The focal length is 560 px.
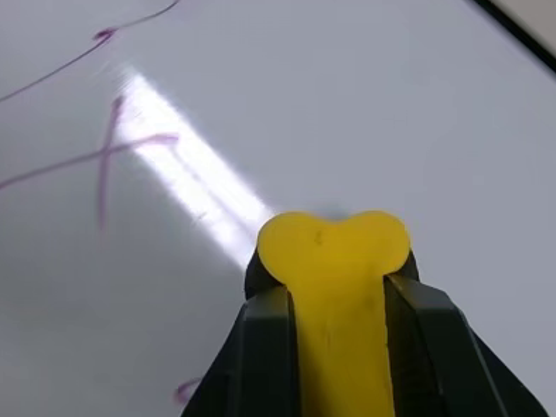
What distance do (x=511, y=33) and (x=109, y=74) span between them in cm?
10.8

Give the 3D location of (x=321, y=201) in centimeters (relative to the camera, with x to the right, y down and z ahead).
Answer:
(1.1, -0.2, 13.9)

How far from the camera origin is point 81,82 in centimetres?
14.9

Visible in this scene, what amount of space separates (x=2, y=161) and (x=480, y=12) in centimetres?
13.3

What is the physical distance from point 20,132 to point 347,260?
9.4 cm

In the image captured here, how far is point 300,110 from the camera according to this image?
0.146 m

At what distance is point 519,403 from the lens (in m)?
0.065

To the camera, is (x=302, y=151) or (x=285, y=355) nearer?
(x=285, y=355)

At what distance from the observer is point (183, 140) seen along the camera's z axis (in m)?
0.144

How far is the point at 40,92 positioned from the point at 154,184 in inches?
1.58

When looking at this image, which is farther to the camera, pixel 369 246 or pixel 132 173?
pixel 132 173

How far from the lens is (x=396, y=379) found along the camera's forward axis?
0.294ft

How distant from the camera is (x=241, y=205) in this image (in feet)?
0.457

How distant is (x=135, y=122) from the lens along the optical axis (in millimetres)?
146

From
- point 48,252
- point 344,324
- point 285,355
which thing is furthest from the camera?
point 48,252

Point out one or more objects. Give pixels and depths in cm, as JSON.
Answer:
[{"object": "eraser", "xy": [338, 338], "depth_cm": 9.7}]

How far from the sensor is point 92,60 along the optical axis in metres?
0.151

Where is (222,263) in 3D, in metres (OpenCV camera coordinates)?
(-0.013, 0.013, 0.135)
